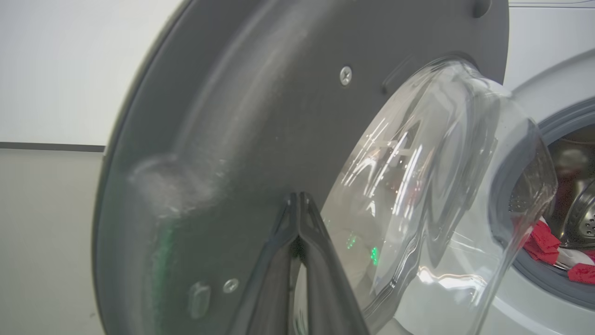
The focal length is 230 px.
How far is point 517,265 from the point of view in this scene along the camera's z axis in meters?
0.365

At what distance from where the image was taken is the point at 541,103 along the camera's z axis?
295 mm

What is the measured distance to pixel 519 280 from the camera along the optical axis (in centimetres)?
37.0

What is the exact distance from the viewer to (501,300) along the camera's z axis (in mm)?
392

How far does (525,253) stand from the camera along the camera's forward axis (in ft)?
1.251
